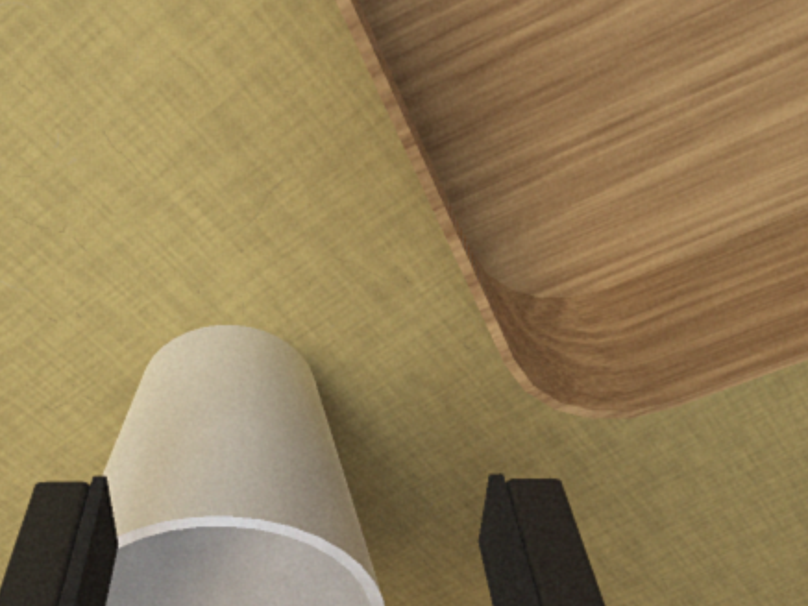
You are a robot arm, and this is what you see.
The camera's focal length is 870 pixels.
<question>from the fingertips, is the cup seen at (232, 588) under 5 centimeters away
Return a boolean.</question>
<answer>False</answer>
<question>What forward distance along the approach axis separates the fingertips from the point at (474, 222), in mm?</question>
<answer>About 109 millimeters</answer>
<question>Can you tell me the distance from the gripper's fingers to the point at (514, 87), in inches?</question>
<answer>About 5.0 inches</answer>
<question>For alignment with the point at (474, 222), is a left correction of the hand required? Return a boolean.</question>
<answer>False</answer>
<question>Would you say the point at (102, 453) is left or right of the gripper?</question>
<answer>Left</answer>
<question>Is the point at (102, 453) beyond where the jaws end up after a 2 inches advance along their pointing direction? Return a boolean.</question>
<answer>True</answer>
